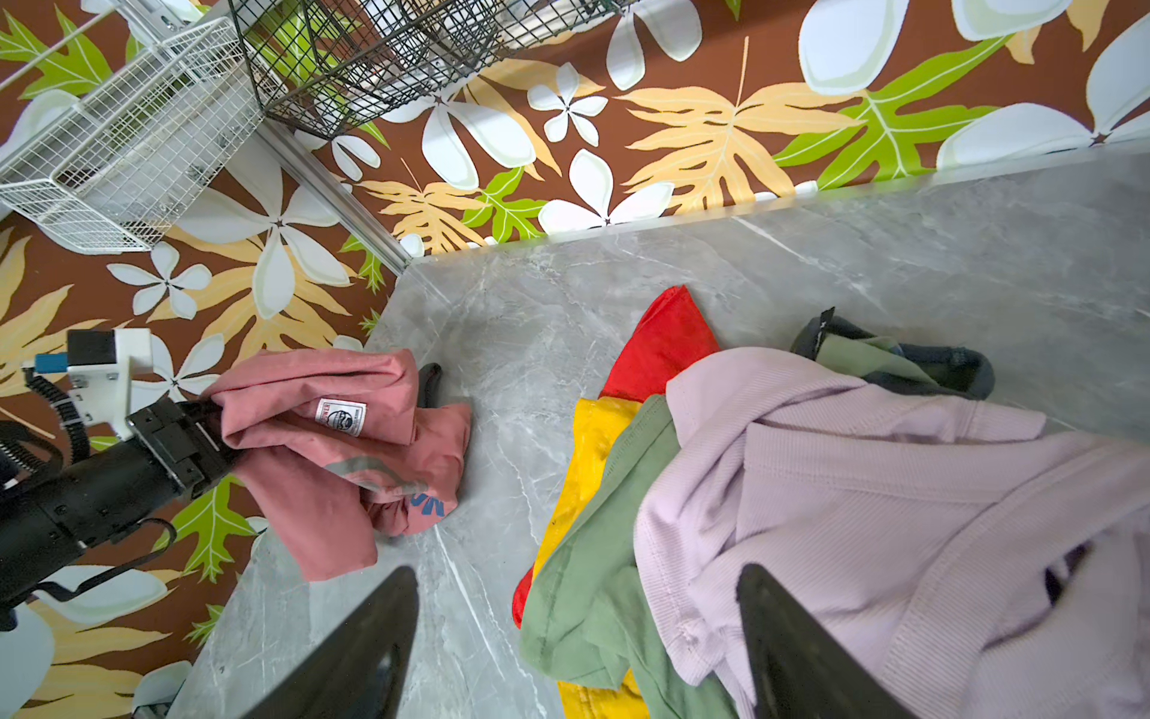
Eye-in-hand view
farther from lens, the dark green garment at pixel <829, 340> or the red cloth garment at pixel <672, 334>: red cloth garment
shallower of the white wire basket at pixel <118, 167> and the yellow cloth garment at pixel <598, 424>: yellow cloth garment
